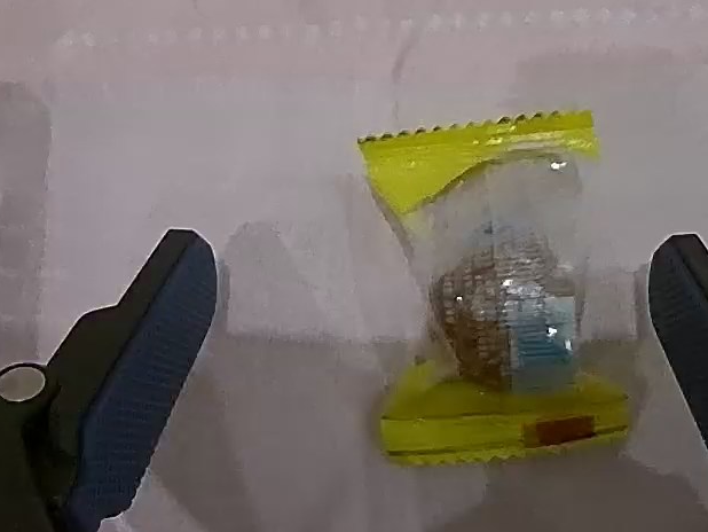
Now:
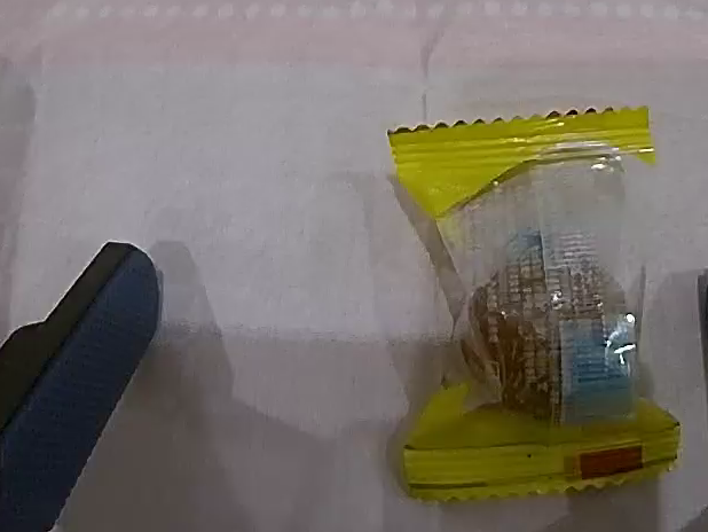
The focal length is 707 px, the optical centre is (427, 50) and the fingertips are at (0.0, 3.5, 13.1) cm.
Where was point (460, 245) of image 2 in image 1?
[423, 239]
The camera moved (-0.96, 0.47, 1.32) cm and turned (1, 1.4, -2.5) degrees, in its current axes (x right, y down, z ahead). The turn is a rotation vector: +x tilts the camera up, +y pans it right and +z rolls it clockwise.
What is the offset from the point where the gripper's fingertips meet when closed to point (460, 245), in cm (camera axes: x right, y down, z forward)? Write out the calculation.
In image 1: (423, 239)
Lens distortion: small
Corrected for the turn = (423, 239) rotated by (-1, -1.4, 2.5) degrees = (397, 252)
Shift in x = 397 - 460 = -63 px
Pixels from centre = 397 - 427 = -30 px
Depth = (focal length · move right - pixels from centre · move ahead) / shift = (707 · (-0.96) - (-30) · 1.32) / (-63) = (-678.72 - (-39.6)) / (-63) = -639.12 / (-63) = 10.1 cm
Right of the camera = (x - centre x) · depth / focal length = (460 - 427) · 10.1 / 707 = 0.5 cm
Down from the camera = (y - centre y) · depth / focal length = (245 - 50) · 10.1 / 707 = 2.8 cm
From the fingertips = (right, down, depth) - fingertips = (0.5, 2.8, 10.1) - (0.0, 3.5, 13.1) = (0.5, -0.7, -3.0) cm
Between the fingers? maybe
